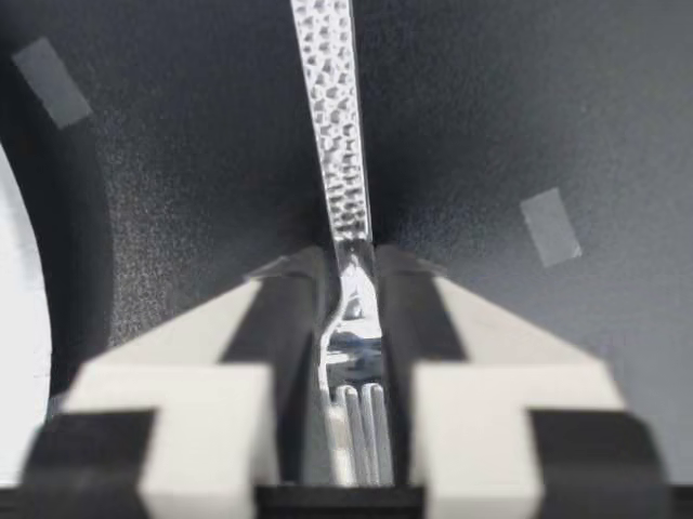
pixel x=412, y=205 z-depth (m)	0.163
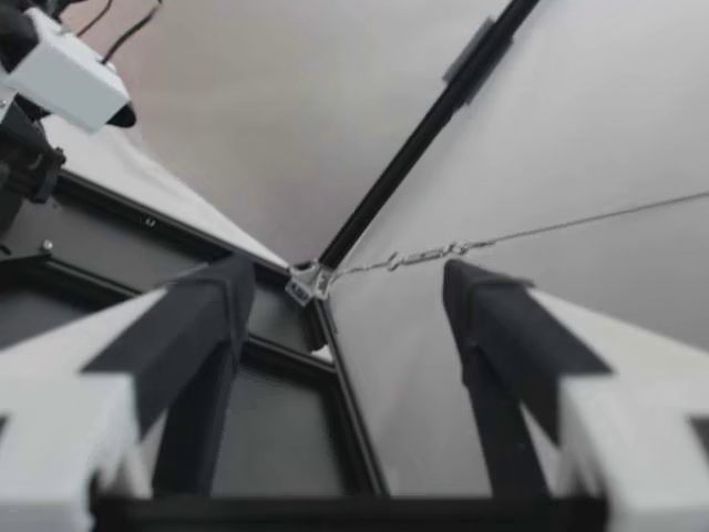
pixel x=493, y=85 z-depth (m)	0.792
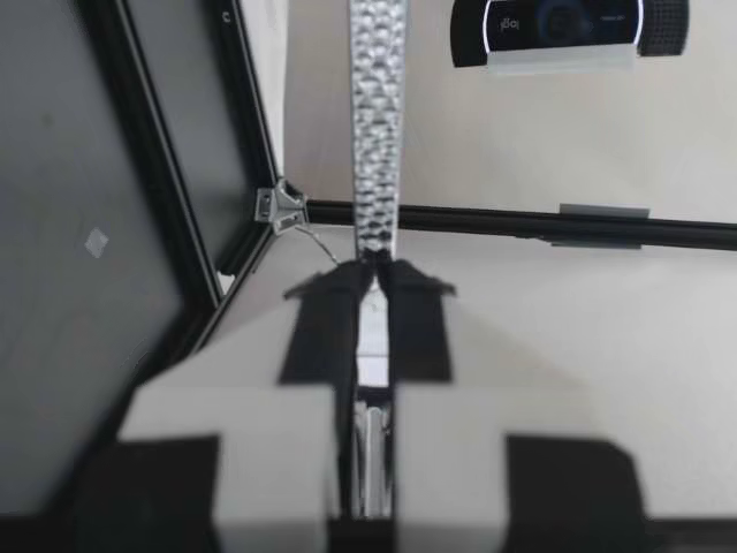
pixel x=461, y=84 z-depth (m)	0.772
